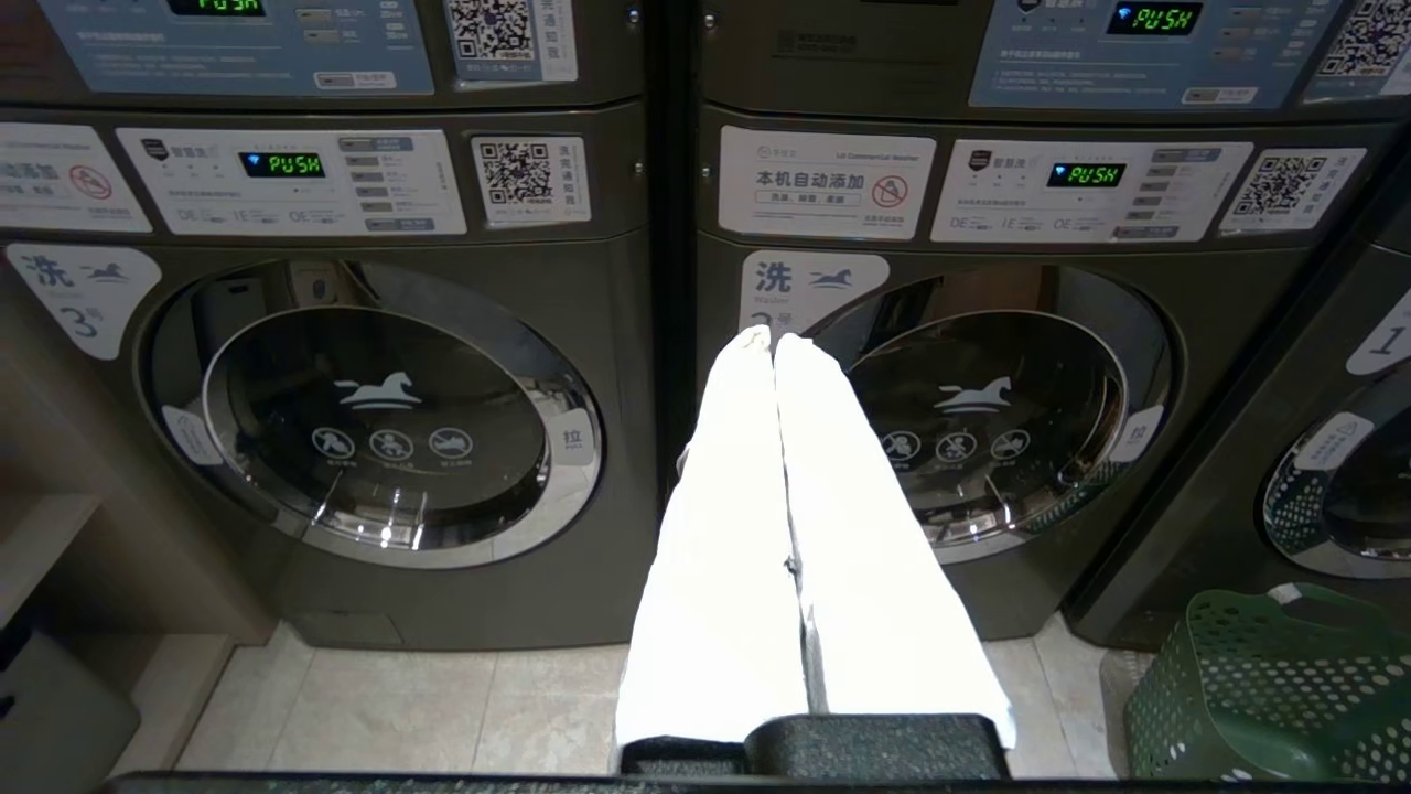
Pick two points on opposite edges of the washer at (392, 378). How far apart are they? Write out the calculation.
Actual span ~ 62.6 cm
Edges: (104, 382), (650, 375)
Span in the image = sqrt((650 - 104)**2 + (382 - 375)**2) = 546 px
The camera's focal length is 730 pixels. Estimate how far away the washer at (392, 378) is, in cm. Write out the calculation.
Depth = focal length * actual span / span in the image = 730 * 62.6 / 546 = 83.7 cm
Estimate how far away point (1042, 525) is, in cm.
106.0
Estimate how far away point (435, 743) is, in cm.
119.8
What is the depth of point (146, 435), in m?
0.90
